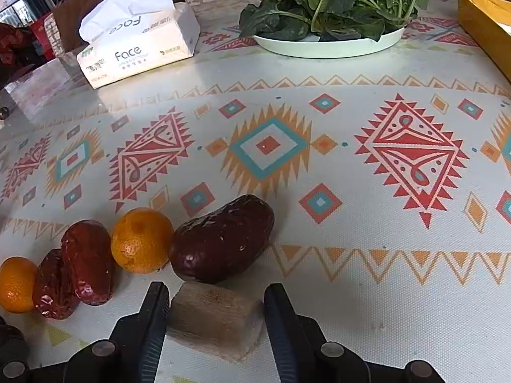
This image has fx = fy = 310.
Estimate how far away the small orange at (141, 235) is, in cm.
15.3
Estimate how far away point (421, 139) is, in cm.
15.2
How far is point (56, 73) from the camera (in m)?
0.54
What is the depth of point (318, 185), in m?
0.16
